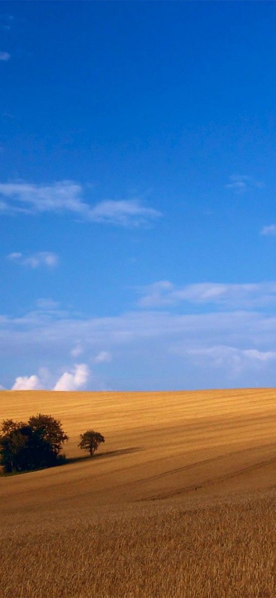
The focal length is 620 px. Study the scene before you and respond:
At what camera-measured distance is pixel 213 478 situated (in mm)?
31078

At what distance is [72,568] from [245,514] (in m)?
6.58

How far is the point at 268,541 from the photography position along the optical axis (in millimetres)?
12102

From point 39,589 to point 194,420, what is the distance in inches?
1985

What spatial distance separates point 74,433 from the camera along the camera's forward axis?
55.2m

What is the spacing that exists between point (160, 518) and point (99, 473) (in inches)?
769

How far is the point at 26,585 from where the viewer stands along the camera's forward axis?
31.4 ft

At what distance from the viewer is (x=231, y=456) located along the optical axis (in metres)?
37.1

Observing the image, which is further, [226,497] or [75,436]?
[75,436]

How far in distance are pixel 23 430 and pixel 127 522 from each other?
2745cm

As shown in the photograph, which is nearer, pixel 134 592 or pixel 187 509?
pixel 134 592

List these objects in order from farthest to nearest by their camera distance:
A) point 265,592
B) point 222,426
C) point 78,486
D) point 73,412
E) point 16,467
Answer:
point 73,412, point 222,426, point 16,467, point 78,486, point 265,592

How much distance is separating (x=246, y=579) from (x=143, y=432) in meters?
43.9

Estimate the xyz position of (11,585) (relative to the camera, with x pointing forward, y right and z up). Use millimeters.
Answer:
(9695, -1980, -4500)

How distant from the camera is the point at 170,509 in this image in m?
18.4

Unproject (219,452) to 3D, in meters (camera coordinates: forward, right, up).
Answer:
(38.66, 5.10, -9.63)

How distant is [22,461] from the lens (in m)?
41.7

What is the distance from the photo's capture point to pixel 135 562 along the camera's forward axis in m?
11.0

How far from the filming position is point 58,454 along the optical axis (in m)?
44.7

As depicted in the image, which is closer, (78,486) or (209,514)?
(209,514)

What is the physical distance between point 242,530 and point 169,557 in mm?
2904

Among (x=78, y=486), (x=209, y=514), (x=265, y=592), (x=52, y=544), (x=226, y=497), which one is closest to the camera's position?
(x=265, y=592)

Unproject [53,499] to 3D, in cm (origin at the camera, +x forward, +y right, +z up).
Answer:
(2897, -397, -938)
